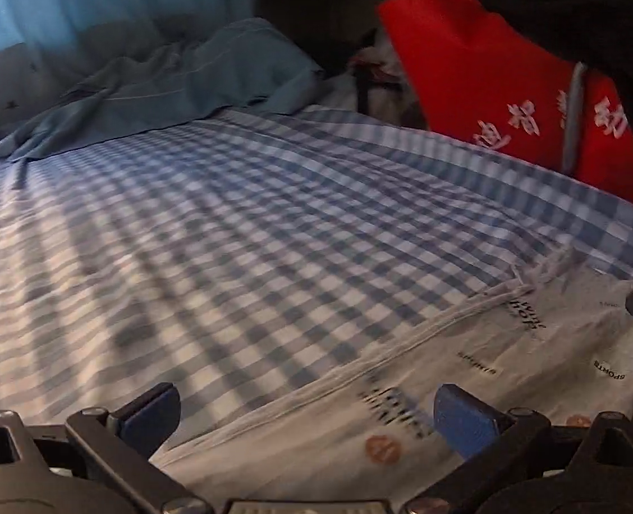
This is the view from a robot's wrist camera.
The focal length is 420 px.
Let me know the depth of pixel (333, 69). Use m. Around 0.978 m.
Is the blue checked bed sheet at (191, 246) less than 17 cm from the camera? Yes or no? No.
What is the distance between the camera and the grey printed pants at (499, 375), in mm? Around 227 mm.
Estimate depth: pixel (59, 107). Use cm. Around 86.1 cm.
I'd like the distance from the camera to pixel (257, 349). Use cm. Around 25.2 cm.
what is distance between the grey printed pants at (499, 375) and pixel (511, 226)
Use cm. Around 20.8 cm.
